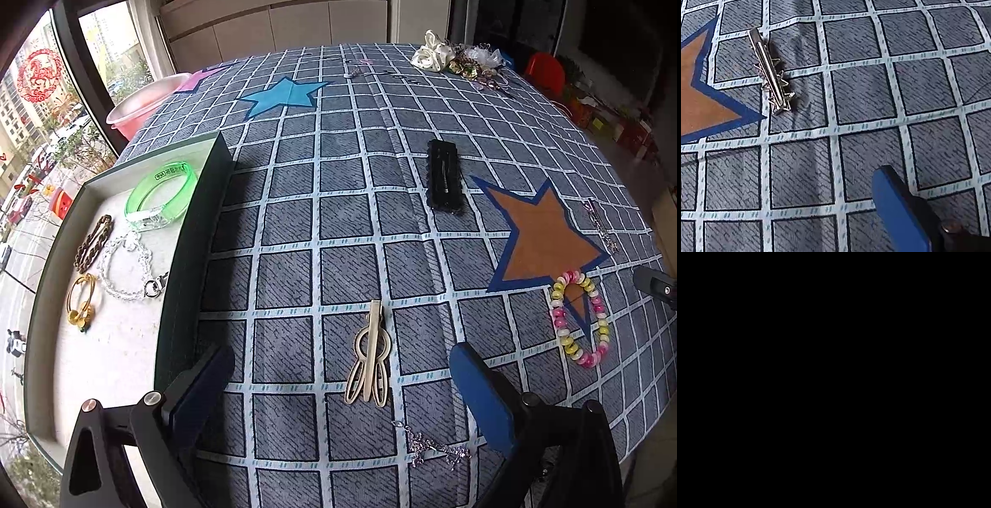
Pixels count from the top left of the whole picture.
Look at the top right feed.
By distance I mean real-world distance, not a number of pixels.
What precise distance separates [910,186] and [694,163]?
0.409 feet

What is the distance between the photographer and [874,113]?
0.157m

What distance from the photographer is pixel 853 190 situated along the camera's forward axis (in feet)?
0.468

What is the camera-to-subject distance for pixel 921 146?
15.0cm

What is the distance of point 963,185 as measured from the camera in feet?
0.463

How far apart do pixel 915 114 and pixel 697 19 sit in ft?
0.596

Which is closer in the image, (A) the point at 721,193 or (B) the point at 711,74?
(A) the point at 721,193

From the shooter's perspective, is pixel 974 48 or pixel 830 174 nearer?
pixel 830 174

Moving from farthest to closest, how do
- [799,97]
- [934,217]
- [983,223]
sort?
[799,97] → [983,223] → [934,217]

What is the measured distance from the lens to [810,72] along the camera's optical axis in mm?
171

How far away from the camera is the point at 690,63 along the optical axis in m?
0.176

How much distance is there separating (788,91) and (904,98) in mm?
70

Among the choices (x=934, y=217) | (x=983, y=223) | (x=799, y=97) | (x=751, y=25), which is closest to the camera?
(x=934, y=217)

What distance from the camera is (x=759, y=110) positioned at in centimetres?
16.2

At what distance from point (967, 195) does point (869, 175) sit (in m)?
0.058

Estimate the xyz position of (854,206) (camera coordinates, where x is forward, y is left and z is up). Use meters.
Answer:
(0.140, -0.010, -0.041)

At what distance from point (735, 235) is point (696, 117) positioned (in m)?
0.079

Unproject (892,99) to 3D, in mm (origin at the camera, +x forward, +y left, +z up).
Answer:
(160, -33, 15)

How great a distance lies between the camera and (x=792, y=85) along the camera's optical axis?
0.168 m

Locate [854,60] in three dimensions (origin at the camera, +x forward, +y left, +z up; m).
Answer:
(0.172, -0.012, 0.041)

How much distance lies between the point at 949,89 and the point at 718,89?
0.483ft

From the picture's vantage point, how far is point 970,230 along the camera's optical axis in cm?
13.2

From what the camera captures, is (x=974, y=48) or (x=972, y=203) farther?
(x=974, y=48)
